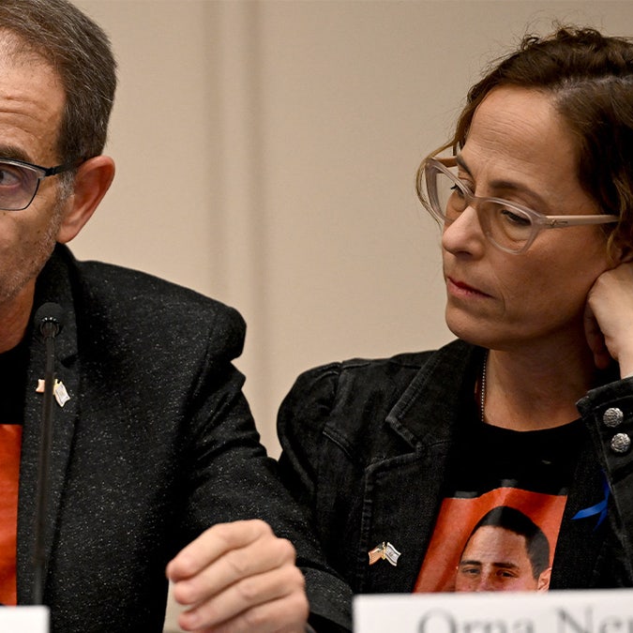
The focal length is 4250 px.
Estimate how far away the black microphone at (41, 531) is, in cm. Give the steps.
Edges: (51, 302), (43, 600)
Real span across the view ≈ 25.3 cm
Apparent span = √((51 − 43)² + (600 − 302)²) = 298 px
Depth = focal length × real span ÷ apparent span = 4250 × 25.3 ÷ 298 = 360.8 cm
